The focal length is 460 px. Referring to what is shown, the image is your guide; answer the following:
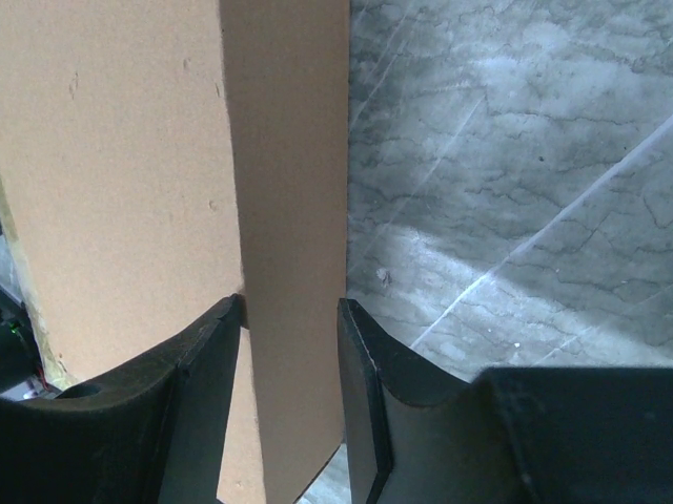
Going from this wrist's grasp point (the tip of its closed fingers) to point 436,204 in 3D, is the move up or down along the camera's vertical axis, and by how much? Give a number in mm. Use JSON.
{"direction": "up", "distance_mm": 35}

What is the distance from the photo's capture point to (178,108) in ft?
0.44

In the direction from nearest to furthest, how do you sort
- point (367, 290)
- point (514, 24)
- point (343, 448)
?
point (514, 24) → point (367, 290) → point (343, 448)

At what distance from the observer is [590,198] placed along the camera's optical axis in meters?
0.14

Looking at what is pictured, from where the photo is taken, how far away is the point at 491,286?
0.545 ft

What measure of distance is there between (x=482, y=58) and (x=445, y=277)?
7.7 cm

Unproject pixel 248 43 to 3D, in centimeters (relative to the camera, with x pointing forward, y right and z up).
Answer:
(12.5, -2.4, 5.8)

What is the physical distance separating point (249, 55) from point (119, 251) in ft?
0.33

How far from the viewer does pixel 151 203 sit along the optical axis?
0.16 metres

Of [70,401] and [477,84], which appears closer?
[70,401]

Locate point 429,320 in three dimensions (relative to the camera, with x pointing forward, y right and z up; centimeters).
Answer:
(18.5, 3.7, -2.8)

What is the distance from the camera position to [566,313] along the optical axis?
0.15m

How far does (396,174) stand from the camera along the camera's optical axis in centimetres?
17.1

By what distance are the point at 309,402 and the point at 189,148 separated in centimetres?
11.7

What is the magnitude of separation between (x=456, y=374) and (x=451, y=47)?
0.12 metres

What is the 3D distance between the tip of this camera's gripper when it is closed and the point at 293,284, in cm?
1.9

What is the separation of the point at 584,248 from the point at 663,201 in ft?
0.08

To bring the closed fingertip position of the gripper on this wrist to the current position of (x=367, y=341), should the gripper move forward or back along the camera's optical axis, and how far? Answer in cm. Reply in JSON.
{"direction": "back", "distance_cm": 4.7}

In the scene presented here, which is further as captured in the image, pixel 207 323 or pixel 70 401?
pixel 207 323

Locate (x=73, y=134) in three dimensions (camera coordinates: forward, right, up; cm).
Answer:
(17.0, -10.2, 4.5)

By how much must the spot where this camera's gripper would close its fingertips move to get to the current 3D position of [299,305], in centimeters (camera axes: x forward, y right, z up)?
(2.4, 0.1, -0.2)

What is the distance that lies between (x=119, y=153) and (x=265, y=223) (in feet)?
0.20

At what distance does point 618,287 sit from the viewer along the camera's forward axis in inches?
5.66

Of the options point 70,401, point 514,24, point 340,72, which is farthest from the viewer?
point 340,72

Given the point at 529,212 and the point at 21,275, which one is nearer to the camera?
the point at 529,212

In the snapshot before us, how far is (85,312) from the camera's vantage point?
215 millimetres

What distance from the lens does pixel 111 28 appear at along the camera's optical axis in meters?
0.14
